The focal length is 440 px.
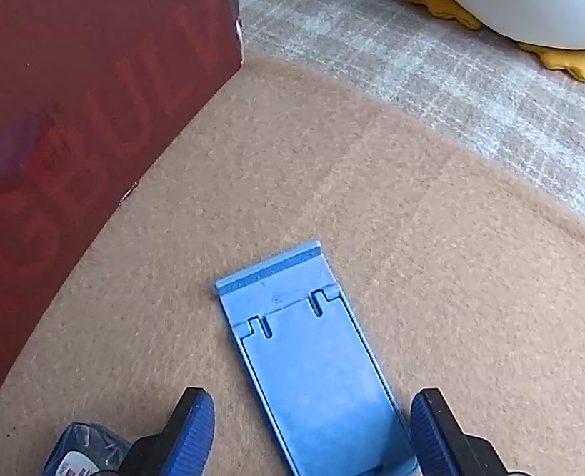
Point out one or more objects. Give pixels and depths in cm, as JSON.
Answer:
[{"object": "blue phone stand", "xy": [316, 388], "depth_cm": 12.3}, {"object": "tan table", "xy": [559, 359], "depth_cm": 12.5}]

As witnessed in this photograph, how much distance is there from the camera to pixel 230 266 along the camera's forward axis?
14.5 cm

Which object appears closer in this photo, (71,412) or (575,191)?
(71,412)

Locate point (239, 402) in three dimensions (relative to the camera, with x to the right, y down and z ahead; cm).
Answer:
(-1.6, 4.9, 12.6)

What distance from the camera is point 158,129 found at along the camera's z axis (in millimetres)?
157

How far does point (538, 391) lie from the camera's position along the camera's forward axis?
121 millimetres

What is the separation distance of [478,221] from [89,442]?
0.15 meters

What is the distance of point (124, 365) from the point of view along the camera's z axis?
0.433 ft

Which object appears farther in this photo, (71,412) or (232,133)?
(232,133)

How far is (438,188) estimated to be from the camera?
0.15 m

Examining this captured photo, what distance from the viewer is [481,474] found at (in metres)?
0.07

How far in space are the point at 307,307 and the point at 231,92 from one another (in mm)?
100

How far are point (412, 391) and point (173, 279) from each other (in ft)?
0.28

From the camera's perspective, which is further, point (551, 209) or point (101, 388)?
point (551, 209)

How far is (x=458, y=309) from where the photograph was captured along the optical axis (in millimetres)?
135

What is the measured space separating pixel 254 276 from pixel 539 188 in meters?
0.12

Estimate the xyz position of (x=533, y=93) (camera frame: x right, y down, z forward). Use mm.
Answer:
(113, -72, 179)

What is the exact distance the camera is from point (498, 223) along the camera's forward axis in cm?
14.8
